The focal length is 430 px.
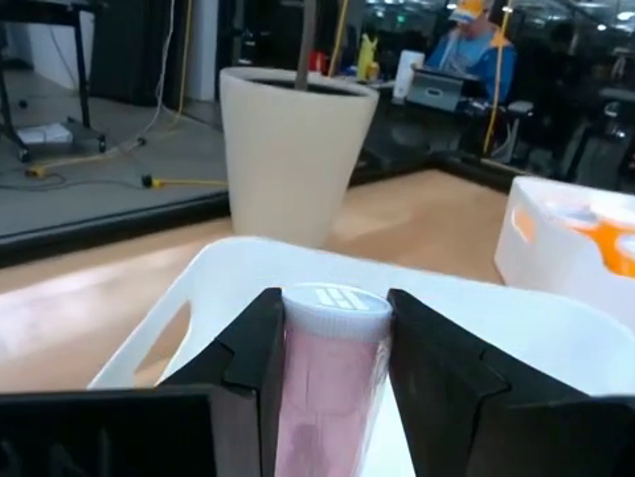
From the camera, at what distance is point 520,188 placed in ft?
1.254

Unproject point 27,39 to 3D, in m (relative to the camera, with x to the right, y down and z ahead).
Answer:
(-2.956, -2.026, 4.206)

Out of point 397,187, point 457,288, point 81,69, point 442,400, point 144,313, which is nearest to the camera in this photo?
point 442,400

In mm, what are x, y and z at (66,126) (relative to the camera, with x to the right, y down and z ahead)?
(-1859, -828, 3080)

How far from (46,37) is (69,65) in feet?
1.387

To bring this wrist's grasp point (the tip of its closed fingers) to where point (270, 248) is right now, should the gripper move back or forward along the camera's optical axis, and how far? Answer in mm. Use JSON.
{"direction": "forward", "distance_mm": 97}

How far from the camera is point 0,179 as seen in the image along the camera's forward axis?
7.942 ft

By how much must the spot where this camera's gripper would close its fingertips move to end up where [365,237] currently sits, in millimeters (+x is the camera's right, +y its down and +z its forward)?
(43, -21, 328)

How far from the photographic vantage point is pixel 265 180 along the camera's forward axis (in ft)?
1.142

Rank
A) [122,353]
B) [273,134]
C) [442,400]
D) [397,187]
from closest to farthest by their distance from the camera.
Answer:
[442,400] → [122,353] → [273,134] → [397,187]

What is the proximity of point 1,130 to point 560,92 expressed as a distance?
3.634 meters

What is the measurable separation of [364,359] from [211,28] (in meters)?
4.891

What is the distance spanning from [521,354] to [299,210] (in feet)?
0.674

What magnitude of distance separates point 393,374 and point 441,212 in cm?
46.0

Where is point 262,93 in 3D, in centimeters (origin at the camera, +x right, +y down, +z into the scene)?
(-4.0, -10.5, 31.0)

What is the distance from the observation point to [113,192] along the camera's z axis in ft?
8.133

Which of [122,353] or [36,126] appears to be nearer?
[122,353]

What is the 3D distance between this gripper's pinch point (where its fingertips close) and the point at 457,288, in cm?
11.4

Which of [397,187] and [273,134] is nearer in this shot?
[273,134]

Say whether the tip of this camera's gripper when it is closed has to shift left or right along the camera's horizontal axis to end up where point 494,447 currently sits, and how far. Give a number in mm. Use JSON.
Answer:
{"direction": "right", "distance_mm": 19}

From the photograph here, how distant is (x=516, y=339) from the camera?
0.696ft

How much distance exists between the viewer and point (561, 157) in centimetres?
275.8

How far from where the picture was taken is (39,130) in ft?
9.375

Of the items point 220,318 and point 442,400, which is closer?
point 442,400

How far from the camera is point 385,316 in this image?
0.099 m

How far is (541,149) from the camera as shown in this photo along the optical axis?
9.155 feet

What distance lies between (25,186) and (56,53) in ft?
8.262
